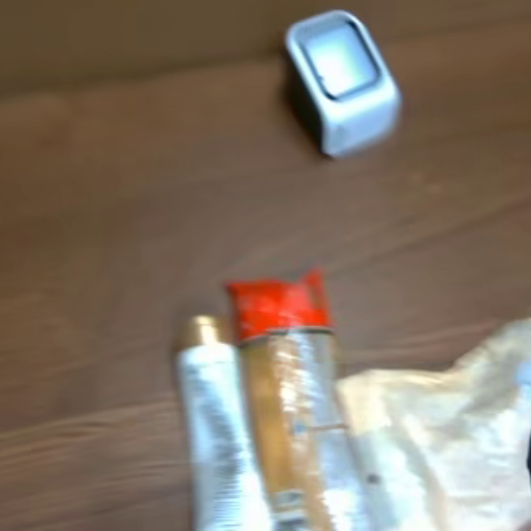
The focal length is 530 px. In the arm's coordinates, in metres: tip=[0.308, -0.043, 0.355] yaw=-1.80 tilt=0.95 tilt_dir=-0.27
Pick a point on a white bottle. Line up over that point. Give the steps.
White bottle: at (230, 505)
Going straight down, the gripper lands at: (212, 496)
Gap right in the image ≈ 0.013 m
Gap up in the image ≈ -0.006 m
Image right, in the arm's axes = (cos(yaw), sin(yaw)) = (cos(-1.80), sin(-1.80)) = (-0.227, -0.974)
Image up, in the arm's axes = (-sin(yaw), cos(yaw)) = (0.974, -0.227)
Move = gap right × image right + gap up × image up = 0.013 × (-0.227, -0.974) + (-0.006) × (0.974, -0.227) = (-0.009, -0.011) m
Goal = tip + move = (0.308, -0.043) + (-0.009, -0.011) = (0.299, -0.054) m
Length of the move = √((-0.009)² + (-0.011)²) = 0.014 m
Lined up before moving (within 0.02 m)? 0.014 < 0.02, so yes
